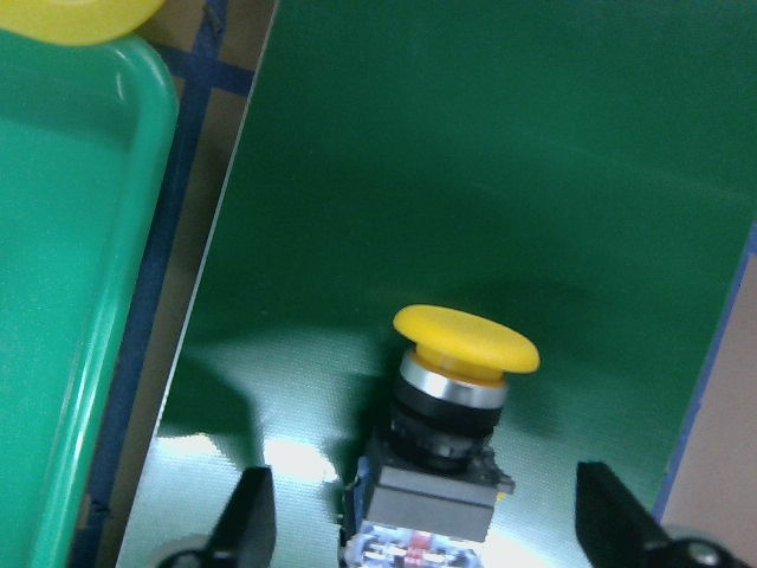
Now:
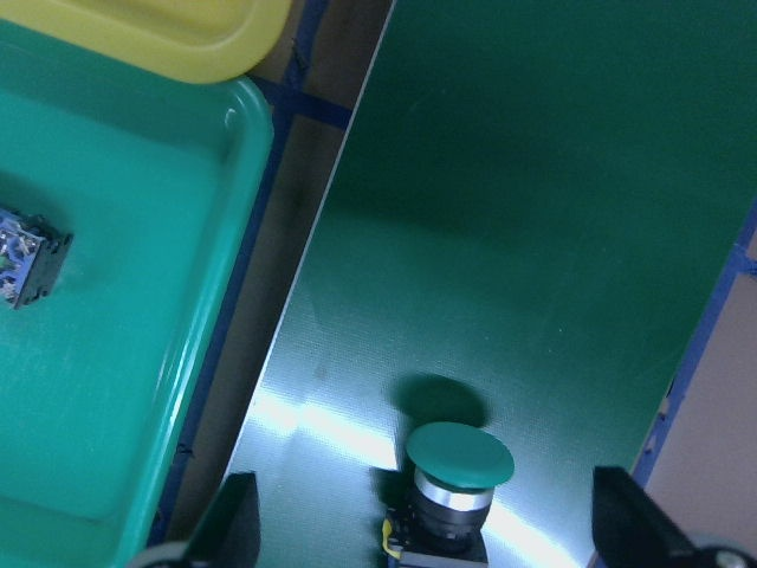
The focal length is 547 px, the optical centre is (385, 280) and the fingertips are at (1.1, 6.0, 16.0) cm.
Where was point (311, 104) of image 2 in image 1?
[229, 75]
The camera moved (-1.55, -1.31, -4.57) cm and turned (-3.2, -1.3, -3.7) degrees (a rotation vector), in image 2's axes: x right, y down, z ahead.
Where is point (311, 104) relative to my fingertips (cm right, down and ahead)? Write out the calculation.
Same point in image 1: (229, 75)
Lens distortion: small
With the camera's turn undone = (229, 75) rotated by (3.2, 1.3, 3.7) degrees = (254, 31)
Shift in y = 31 - 104 = -73 px
Pixels from centre = 31 - 280 = -249 px
Depth = (focal length · move down - pixels from centre · move ahead) / shift = (547 · (-1.31) - (-249) · (-4.57)) / (-73) = (-716.57 - 1137.93) / (-73) = -1854.5 / (-73) = 25.4 cm
Right of the camera = (x - centre x) · depth / focal length = (311 - 385) · 25.4 / 547 = -3.4 cm
Down from the camera = (y - centre y) · depth / focal length = (104 - 280) · 25.4 / 547 = -8.2 cm
From the fingertips = (right, down, depth) - fingertips = (-3.4, -8.2, 25.4) - (1.1, 6.0, 16.0) = (-4.5, -14.2, 9.4) cm
Is that point where the fingertips would close? no
